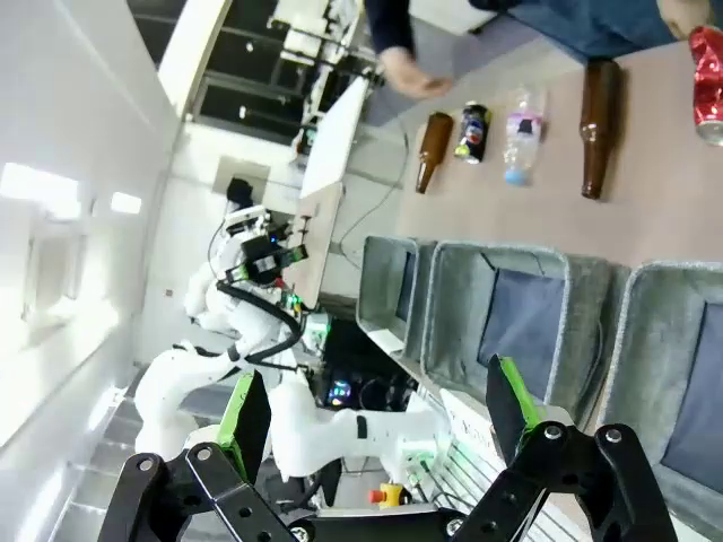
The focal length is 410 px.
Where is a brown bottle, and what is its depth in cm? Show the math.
Position in the image: (433, 149)
Opposite edges: (420, 192), (443, 112)
Span in the image = √((443 - 420)² + (192 - 112)²) = 83 px
True span ≈ 20.0 cm
Depth = focal length × true span / span in the image = 410 × 20.0 / 83 = 98.8 cm
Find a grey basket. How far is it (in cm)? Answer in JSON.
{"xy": [663, 388], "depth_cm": 31.3}
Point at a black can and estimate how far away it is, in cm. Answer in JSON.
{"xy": [476, 115], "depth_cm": 73.7}
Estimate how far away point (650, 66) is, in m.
0.39
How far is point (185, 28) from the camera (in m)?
3.69
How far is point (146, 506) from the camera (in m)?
0.09
